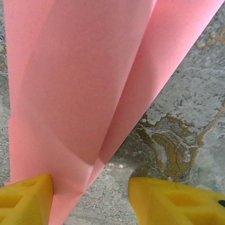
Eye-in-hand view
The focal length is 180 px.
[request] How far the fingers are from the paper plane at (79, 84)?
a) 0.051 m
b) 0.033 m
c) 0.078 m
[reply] a) 0.051 m
